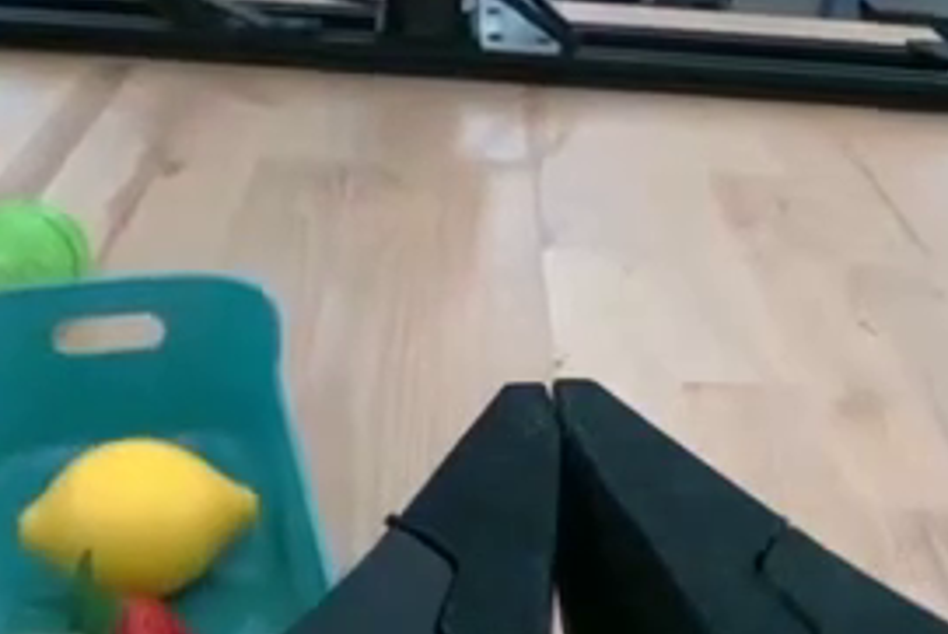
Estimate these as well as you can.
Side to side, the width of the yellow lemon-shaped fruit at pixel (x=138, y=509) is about 5 cm.
